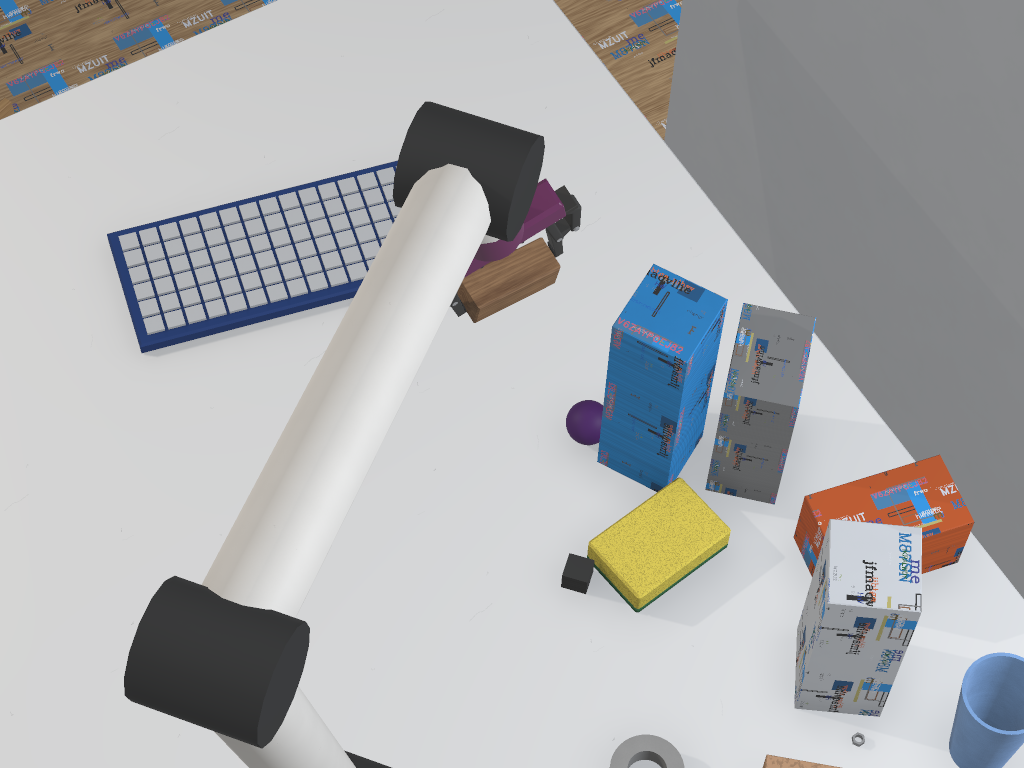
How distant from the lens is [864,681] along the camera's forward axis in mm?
1850

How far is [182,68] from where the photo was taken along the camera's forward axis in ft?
7.364

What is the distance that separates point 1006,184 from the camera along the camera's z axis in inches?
88.57

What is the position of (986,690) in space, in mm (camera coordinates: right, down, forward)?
(382, 247, 1858)

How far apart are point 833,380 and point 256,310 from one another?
1.719ft

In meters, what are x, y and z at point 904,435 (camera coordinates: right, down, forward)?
(0.460, 0.060, 2.702)

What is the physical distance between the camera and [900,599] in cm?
174.1

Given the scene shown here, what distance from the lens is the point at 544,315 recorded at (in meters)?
2.105

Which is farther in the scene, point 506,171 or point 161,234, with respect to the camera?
point 161,234

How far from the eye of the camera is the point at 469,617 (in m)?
1.945

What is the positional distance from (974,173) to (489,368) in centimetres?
56.3

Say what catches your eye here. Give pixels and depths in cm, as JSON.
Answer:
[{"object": "ball", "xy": [585, 422], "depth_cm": 200.4}, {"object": "sponge", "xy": [658, 544], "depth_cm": 195.1}]

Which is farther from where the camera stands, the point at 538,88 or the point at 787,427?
the point at 538,88

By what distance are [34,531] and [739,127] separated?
1.099 m

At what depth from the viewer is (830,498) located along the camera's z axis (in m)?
1.926

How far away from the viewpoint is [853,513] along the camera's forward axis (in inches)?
75.54

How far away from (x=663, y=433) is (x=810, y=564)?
175 millimetres

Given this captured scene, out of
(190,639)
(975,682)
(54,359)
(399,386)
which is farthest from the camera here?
(54,359)
